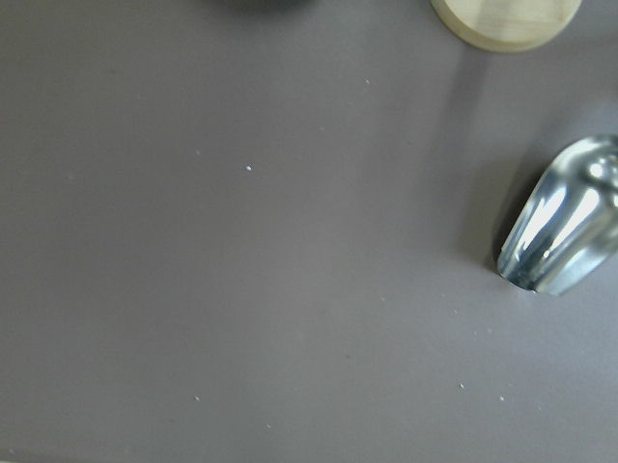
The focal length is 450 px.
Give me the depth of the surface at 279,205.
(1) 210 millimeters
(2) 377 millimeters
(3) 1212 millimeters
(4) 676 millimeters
(2) 377 millimeters

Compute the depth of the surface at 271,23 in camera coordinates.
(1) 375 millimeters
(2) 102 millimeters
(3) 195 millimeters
(1) 375 millimeters

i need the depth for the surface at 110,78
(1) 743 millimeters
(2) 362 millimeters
(2) 362 millimeters

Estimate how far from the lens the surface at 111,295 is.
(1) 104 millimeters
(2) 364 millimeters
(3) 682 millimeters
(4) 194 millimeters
(2) 364 millimeters

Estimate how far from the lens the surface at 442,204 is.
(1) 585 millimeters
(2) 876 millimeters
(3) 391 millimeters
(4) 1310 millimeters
(3) 391 millimeters

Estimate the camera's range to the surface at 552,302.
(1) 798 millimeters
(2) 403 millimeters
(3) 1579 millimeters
(2) 403 millimeters

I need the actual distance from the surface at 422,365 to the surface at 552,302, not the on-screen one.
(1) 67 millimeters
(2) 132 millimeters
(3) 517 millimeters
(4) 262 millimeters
(2) 132 millimeters

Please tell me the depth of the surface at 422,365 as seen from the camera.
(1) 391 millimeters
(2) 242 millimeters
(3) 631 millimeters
(1) 391 millimeters

